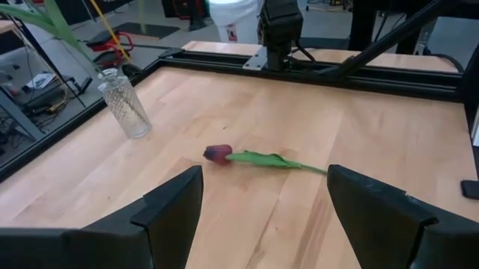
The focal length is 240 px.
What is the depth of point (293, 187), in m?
0.352
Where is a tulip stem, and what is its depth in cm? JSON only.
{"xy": [307, 167], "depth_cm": 37.2}
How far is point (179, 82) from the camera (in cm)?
64.5
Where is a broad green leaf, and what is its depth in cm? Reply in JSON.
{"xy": [263, 160], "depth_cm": 37.6}
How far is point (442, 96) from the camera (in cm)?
43.8
